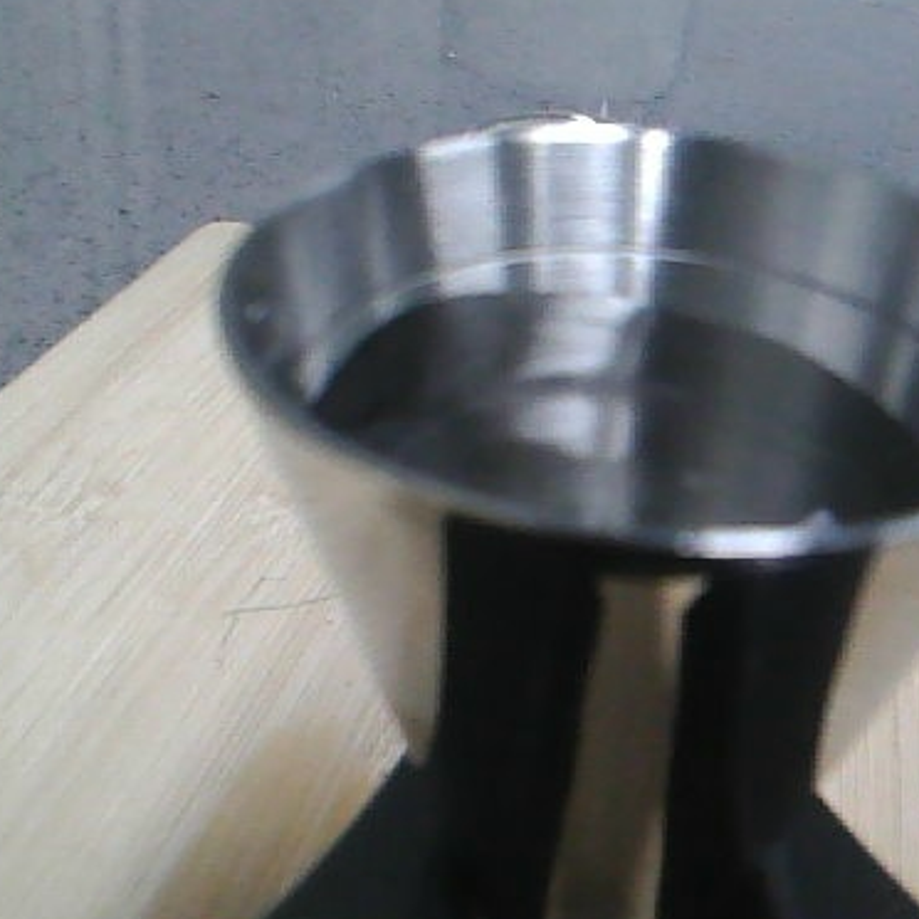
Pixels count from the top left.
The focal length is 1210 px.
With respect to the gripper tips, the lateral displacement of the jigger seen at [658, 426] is five millimetres to the right.
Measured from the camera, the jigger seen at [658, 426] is eighty-seven millimetres away.
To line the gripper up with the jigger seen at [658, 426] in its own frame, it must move forty-two millimetres up.
